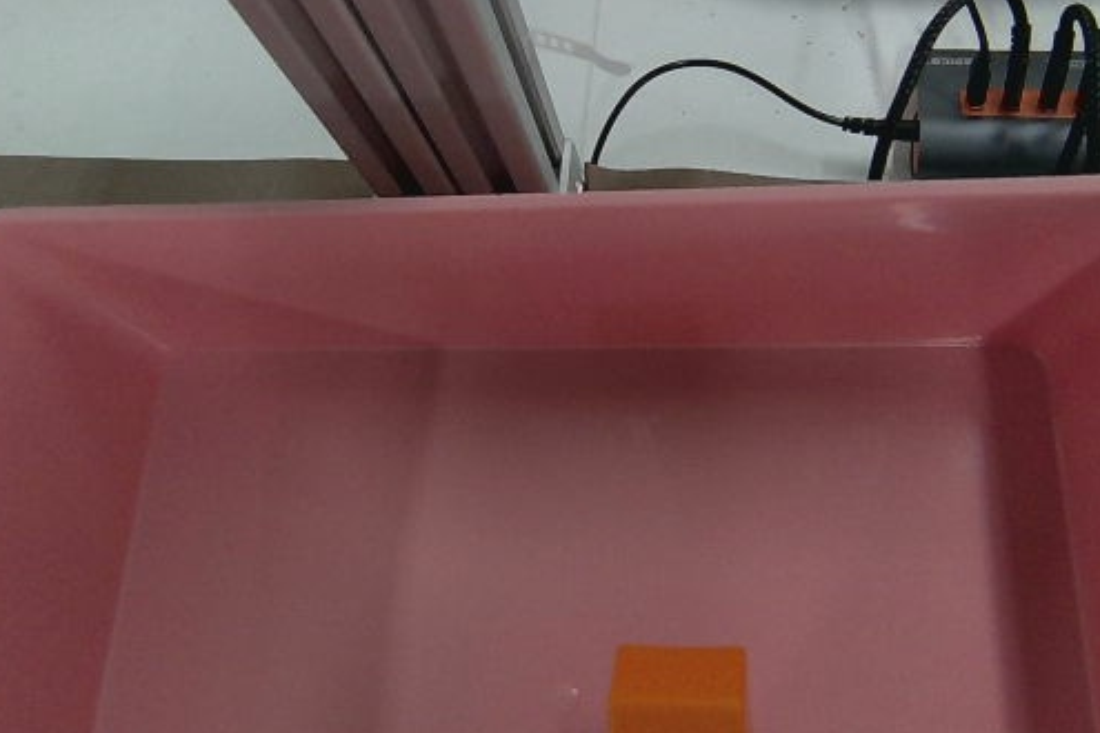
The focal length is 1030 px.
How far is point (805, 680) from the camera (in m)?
0.300
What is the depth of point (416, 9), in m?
0.246
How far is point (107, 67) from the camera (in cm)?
57.5
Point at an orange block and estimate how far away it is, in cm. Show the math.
Position in the image: (676, 698)
Edges: (609, 711), (745, 711)
Span in pixels = 745 − 609 = 136 px
Real span ≈ 2.8 cm
Distance from the camera = focal length × real span ÷ span in pixels = 1030 × 2.8 ÷ 136 = 21.2 cm
